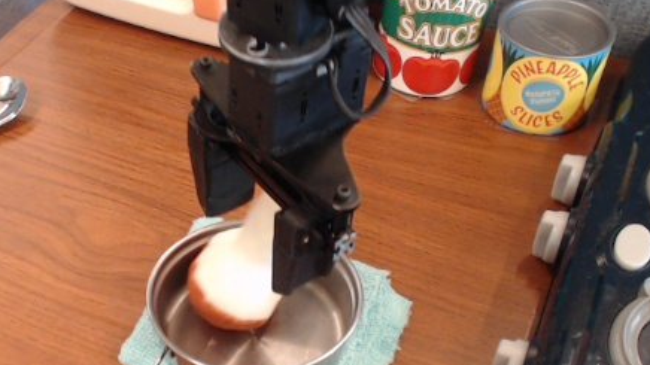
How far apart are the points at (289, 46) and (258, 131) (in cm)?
4.1
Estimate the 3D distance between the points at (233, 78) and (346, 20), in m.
0.046
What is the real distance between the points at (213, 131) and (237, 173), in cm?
3.1
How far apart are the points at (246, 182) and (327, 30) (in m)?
0.107
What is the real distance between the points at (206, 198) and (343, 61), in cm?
10.1
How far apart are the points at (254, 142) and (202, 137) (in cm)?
3.9
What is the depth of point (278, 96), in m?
0.319
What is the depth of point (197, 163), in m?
0.389
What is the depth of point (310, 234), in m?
0.340
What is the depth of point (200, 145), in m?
0.378
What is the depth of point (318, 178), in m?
0.329
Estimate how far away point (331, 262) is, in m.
0.372
